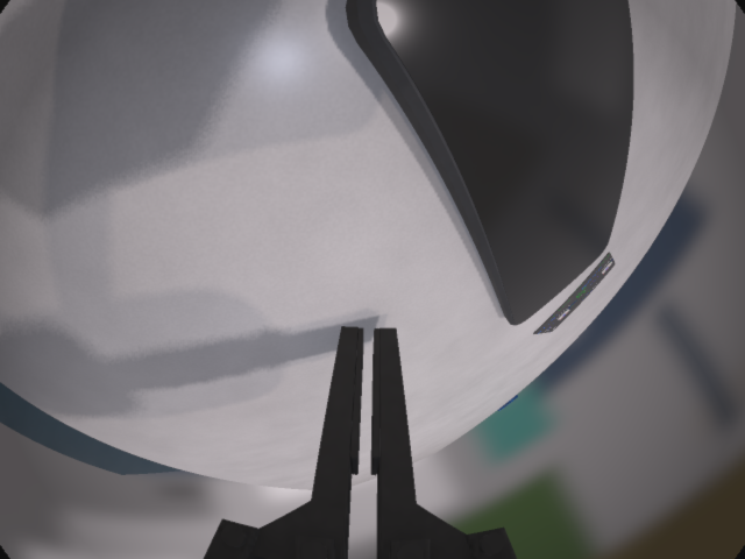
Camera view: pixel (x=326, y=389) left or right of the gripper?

left

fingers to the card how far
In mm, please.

about 171 millimetres

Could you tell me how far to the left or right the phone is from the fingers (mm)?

right: 29 millimetres

